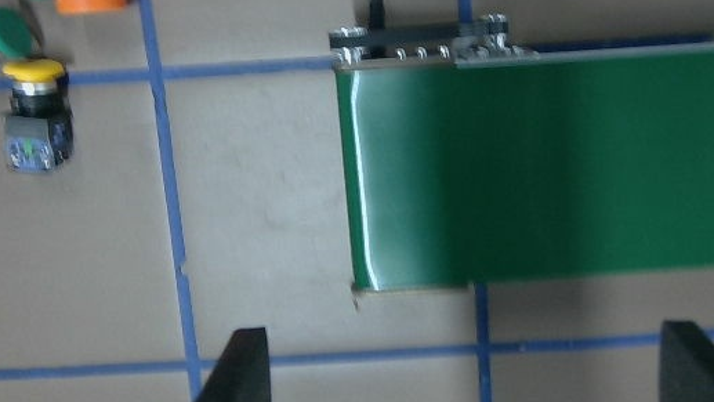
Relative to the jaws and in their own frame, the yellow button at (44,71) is 10.5 inches left, 2.0 inches up and 11.4 inches forward.
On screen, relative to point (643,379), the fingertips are higher.
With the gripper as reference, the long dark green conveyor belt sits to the right.
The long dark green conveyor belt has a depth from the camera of 15.8 inches.
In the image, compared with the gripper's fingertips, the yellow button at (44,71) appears higher.
